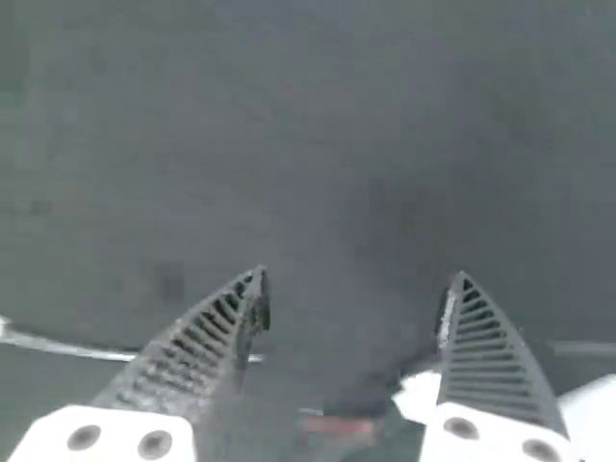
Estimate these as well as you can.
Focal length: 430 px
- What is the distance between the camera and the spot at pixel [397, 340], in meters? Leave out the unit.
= 0.228
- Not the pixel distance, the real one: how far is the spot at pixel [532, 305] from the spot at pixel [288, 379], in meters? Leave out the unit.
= 0.135
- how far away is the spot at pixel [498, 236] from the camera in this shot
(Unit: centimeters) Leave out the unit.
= 23.9
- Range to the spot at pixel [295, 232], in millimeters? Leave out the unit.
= 239
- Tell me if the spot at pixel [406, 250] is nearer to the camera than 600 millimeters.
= yes
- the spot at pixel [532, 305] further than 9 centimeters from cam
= yes
